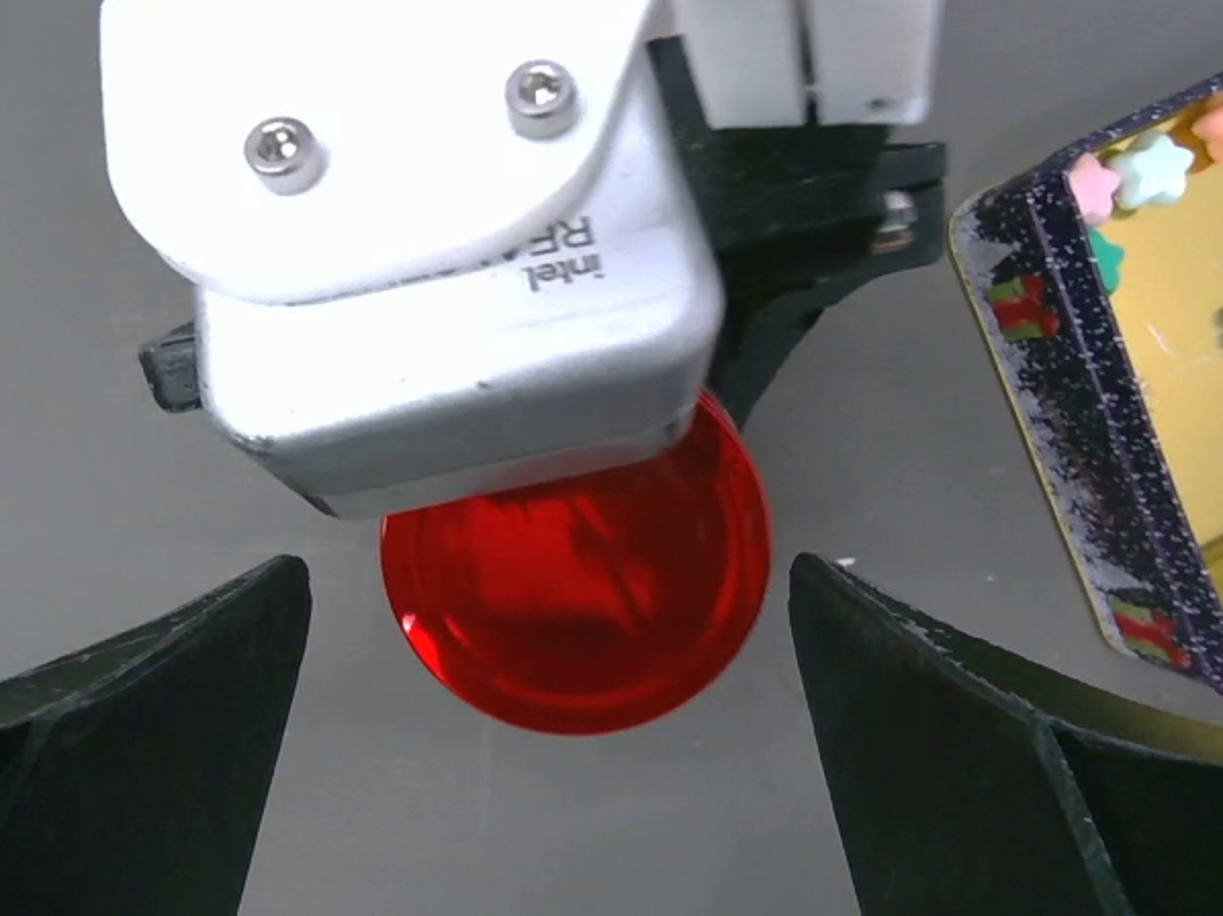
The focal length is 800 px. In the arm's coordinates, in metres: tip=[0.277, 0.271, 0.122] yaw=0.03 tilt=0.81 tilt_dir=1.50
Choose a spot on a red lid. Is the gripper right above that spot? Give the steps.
Red lid: pixel (579, 604)
Spot straight below the gripper: (548, 581)
Offset right in the image: about 0.004 m
Offset up in the image: about 0.000 m
Image right, in the arm's axes = (cos(yaw), sin(yaw)) = (cos(0.03), sin(0.03)) = (1.000, 0.030)
Image up, in the arm's axes = (-sin(yaw), cos(yaw)) = (-0.030, 1.000)
Move = offset right * image right + offset up * image up = 0.004 * (1.000, 0.030) + 0.000 * (-0.030, 1.000) = (0.004, 0.000) m
Goal = tip + move = (0.277, 0.271) + (0.004, 0.000) = (0.281, 0.271) m
Distance to move = sqrt(0.004^2 + 0.000^2) = 0.004 m
Lined up (within 0.02 m)? 0.004 < 0.02, so yes
